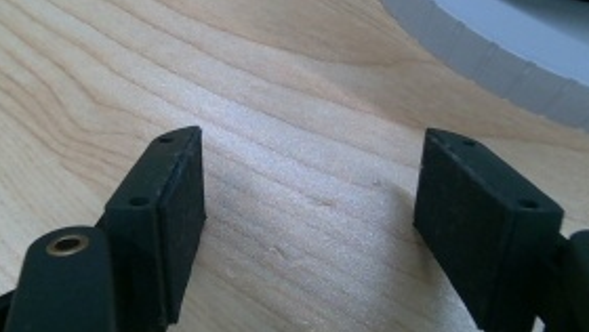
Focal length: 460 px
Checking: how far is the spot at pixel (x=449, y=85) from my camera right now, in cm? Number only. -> 12.8
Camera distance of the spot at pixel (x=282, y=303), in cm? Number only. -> 9.9
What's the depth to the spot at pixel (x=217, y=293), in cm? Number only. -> 10.0
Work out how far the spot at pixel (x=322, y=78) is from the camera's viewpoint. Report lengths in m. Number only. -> 0.127
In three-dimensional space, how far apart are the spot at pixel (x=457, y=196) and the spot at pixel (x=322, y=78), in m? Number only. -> 0.058
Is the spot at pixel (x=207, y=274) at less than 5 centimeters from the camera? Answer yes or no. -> No
